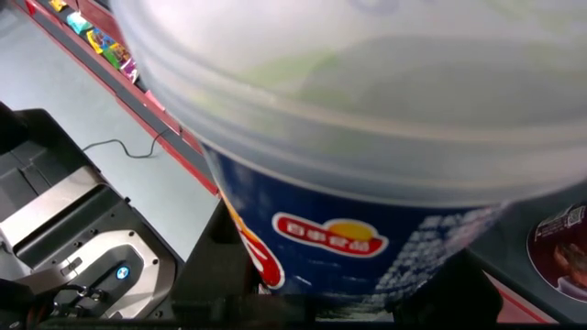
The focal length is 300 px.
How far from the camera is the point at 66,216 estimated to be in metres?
0.437

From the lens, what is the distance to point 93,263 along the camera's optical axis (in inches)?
16.04

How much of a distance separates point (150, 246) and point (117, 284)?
0.198ft

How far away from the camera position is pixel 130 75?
971 millimetres

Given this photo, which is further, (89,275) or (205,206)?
(205,206)

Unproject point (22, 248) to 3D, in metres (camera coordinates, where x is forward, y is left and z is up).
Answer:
(0.414, 0.366, -0.114)

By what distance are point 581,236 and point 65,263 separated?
542 millimetres

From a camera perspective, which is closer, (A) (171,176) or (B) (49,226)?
(B) (49,226)

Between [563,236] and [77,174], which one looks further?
[77,174]

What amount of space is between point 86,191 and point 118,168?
1.042 m

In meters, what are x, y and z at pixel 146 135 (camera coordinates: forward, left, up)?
(1.395, 0.667, 0.141)

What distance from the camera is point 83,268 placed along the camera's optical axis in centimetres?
40.4

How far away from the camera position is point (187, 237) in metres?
1.198

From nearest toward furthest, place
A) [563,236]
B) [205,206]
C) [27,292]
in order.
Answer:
1. [563,236]
2. [27,292]
3. [205,206]

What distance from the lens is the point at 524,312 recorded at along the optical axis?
227 mm

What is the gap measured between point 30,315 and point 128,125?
1.261m

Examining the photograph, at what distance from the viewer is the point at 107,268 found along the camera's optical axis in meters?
0.409

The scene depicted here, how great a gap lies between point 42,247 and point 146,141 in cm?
102.4

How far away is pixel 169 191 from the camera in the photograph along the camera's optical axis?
1300 mm

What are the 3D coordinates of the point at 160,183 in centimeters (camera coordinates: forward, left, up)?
(132.2, 57.1, -8.0)

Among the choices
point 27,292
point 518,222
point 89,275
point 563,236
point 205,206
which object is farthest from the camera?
point 205,206

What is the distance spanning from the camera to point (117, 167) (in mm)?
1388

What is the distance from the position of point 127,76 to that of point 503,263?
1.090 m
